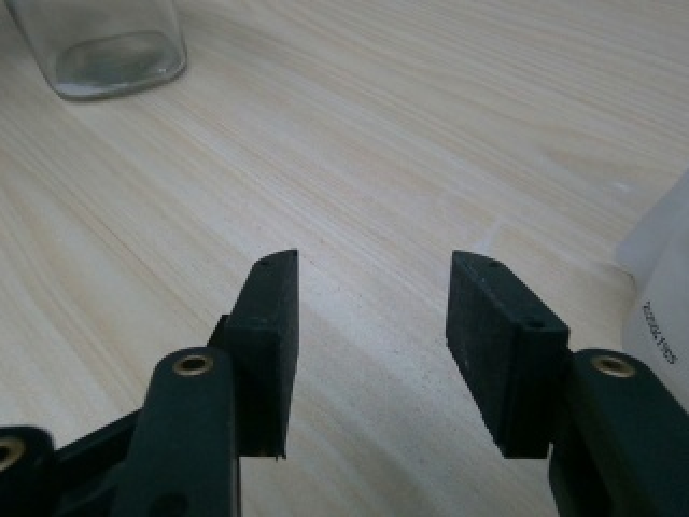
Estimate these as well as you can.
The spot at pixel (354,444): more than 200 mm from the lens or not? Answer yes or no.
no

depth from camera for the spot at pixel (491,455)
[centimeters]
13.3 cm or so.

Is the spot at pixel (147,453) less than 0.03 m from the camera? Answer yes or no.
no

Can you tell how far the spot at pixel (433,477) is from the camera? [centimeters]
12.9 cm from the camera.

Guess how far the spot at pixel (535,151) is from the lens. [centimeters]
Close to 21.5 cm.

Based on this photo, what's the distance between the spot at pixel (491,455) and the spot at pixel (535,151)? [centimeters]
I get 14.1 cm.

